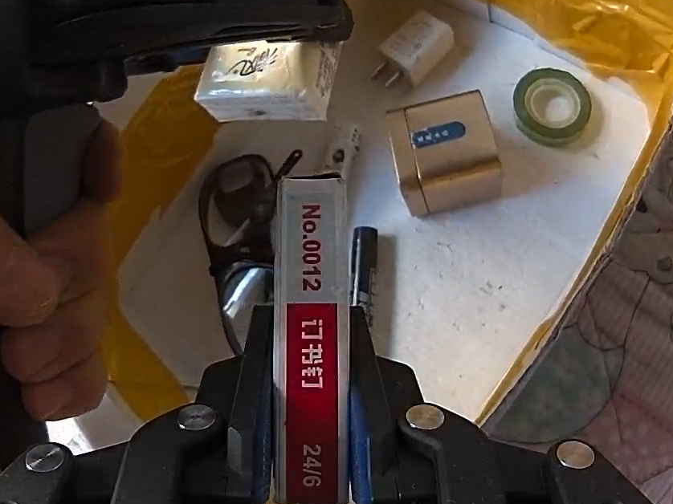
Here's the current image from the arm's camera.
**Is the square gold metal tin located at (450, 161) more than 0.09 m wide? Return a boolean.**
false

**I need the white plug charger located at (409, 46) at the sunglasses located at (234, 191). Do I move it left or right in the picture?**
left

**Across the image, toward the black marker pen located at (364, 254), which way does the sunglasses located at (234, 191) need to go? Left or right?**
right

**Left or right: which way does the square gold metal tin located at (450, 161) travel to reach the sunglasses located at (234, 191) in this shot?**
left

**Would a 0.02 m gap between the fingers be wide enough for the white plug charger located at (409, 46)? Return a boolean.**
false

